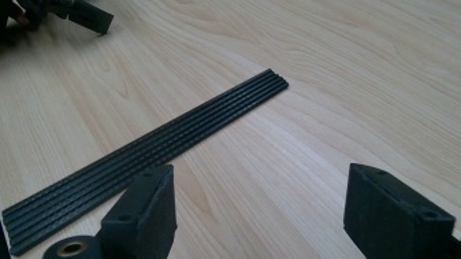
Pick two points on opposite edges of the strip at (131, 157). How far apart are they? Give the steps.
Physical span ≈ 23.8 cm
Opposite edges: (8, 235), (270, 71)
Span in the image = √((270 - 8)² + (235 - 71)²) = 309 px
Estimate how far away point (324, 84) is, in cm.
25.8
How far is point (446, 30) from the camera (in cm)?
28.5
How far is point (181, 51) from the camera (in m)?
0.302
